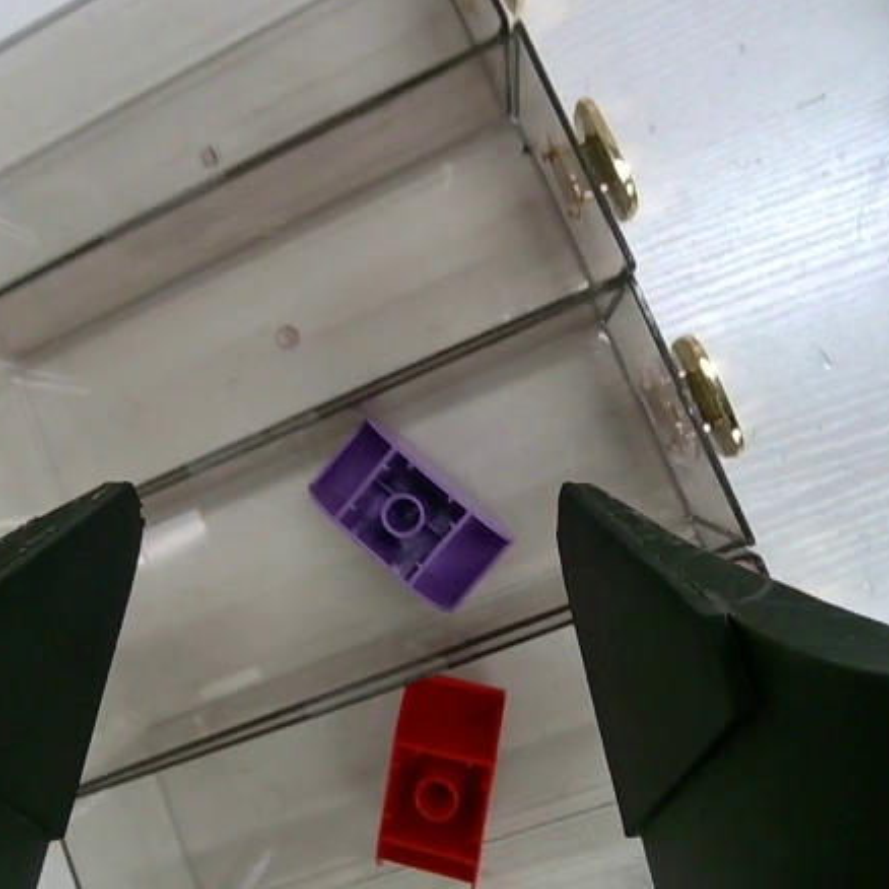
Image-space vertical direction needed to move the purple lego at (378,488) onto the red lego at (451,717): up or down?
Down

Hey, quick question: would the purple lego at (378,488) be too wide for the gripper if the fingers open to 4.7 centimeters?
No

